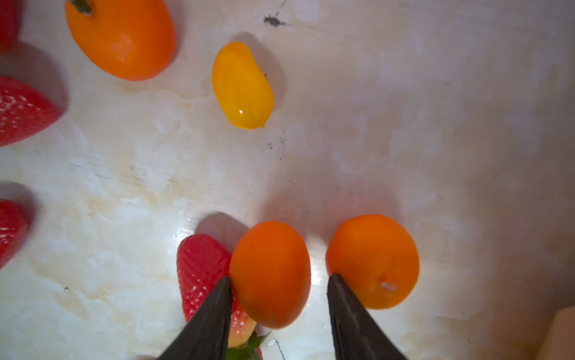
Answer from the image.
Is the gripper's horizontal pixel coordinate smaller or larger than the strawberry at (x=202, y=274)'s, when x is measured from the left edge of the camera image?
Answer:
Larger
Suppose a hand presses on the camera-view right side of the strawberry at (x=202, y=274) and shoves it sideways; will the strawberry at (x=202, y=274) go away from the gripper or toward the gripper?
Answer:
Away from the gripper
